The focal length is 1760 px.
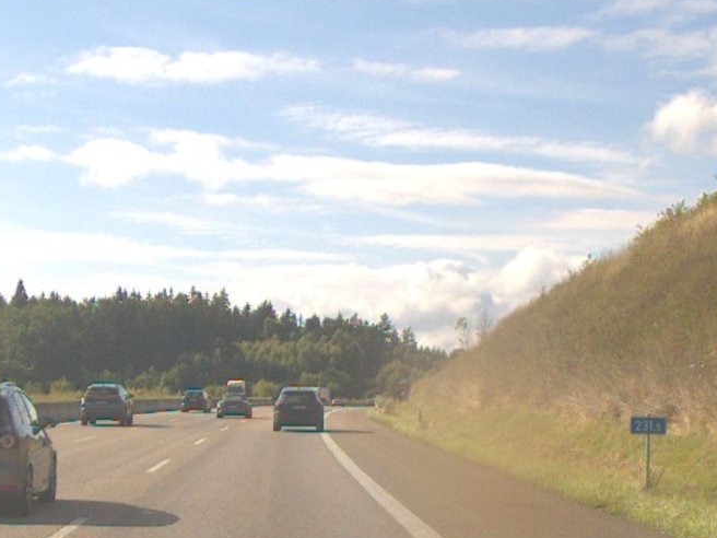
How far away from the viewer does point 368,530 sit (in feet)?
62.9

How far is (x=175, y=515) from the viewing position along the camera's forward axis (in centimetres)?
2145

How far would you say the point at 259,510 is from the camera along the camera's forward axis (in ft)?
73.8

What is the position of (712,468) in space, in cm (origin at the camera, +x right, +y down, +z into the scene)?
(626, 339, 3143)

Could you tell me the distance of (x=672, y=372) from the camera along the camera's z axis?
3962 centimetres

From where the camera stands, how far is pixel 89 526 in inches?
763

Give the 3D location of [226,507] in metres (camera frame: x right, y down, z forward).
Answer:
(-1.73, 2.98, 22.87)

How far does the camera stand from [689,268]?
63283mm

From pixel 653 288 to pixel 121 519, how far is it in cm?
4813

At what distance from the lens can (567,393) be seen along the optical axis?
50717 mm

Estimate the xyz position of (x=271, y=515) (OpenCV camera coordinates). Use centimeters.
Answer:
(-105, 286, 2129)

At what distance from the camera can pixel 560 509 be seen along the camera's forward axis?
2324 cm

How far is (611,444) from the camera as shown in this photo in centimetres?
4056
